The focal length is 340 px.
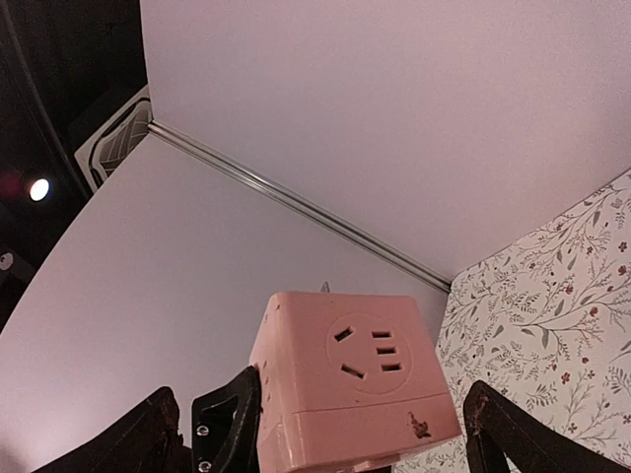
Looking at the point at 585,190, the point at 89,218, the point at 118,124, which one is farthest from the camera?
the point at 118,124

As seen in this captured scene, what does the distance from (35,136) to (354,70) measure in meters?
2.342

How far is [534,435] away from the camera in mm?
57

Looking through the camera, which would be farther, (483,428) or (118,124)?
(118,124)

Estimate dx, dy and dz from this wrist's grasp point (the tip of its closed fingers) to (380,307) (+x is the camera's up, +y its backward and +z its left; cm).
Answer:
(2.6, -2.7, -2.2)

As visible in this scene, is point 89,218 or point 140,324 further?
point 89,218

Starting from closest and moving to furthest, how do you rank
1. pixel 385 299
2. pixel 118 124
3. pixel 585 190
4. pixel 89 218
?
1. pixel 385 299
2. pixel 585 190
3. pixel 89 218
4. pixel 118 124

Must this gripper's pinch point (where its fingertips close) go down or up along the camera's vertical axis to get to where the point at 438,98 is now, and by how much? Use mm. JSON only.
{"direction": "up", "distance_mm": 272}

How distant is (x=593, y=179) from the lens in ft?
1.464

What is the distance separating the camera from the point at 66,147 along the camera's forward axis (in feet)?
6.109

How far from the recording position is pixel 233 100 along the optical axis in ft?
2.194

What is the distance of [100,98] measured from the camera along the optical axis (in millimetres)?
2226

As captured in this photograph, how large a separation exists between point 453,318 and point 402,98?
530mm

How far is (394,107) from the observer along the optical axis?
1.760 ft

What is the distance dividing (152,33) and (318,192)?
54.3 cm

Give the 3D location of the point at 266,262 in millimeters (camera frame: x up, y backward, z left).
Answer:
(-66, -789, 119)

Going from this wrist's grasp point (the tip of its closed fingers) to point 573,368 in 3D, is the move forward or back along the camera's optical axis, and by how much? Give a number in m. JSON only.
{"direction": "forward", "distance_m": 0.263}

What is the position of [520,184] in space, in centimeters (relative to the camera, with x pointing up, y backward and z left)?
(9.2, -53.8, -37.3)

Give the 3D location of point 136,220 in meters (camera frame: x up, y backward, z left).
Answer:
(0.035, -0.730, 0.434)

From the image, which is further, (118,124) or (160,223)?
(118,124)

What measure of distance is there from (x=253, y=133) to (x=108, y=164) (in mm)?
2266

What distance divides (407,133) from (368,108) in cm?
8.3

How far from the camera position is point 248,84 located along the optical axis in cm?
61.6

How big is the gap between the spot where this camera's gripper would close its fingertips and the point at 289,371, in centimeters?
1.6

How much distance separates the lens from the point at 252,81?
607 mm

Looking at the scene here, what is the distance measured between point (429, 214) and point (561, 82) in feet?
1.340

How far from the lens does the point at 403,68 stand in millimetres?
469
